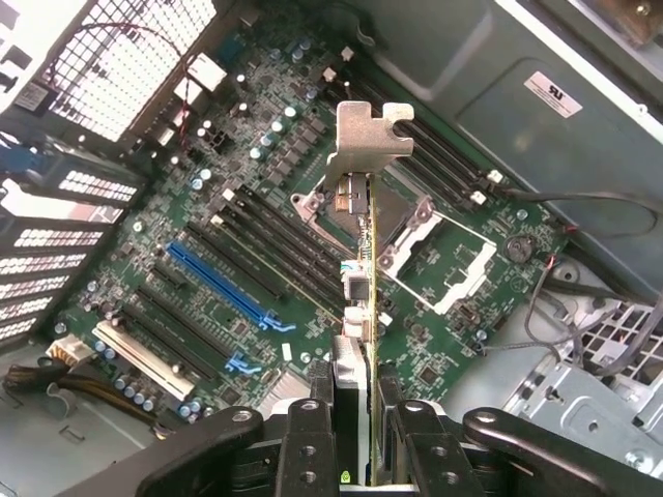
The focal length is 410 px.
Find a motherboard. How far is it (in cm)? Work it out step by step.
Pixel: (214, 289)
Edge pixels: (154, 155), (457, 379)
Apparent span = √((457 − 154)² + (379 − 155)²) = 377 px
Physical span ≈ 29.4 cm
Depth = focal length × physical span / apparent span = 410 × 29.4 / 377 = 32.0 cm
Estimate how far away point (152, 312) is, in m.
0.32
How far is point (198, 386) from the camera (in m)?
0.32
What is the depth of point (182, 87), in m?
0.28
